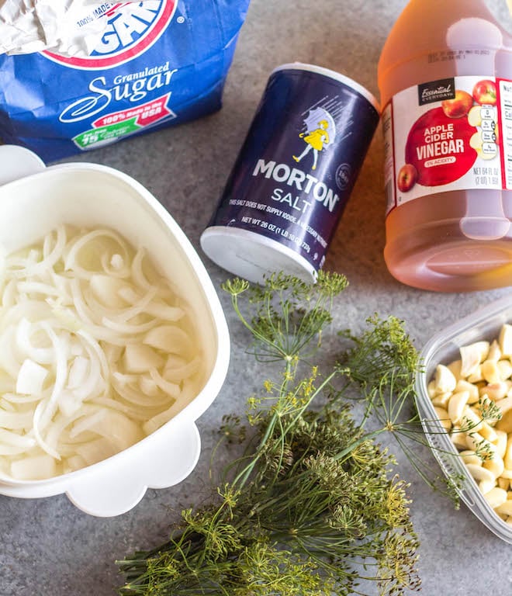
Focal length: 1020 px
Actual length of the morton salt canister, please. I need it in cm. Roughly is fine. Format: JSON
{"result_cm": 14}
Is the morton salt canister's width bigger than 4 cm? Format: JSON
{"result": true}
